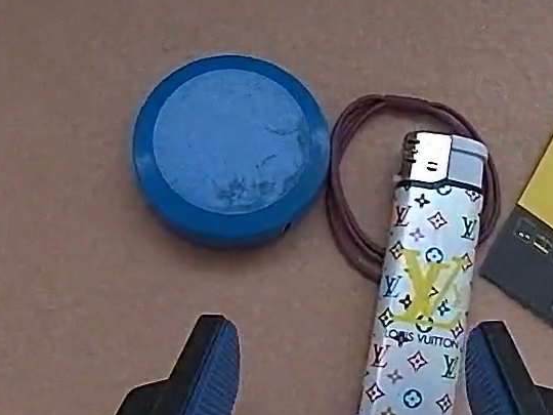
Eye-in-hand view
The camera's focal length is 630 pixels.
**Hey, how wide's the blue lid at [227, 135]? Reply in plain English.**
Probably around 0.049 m.

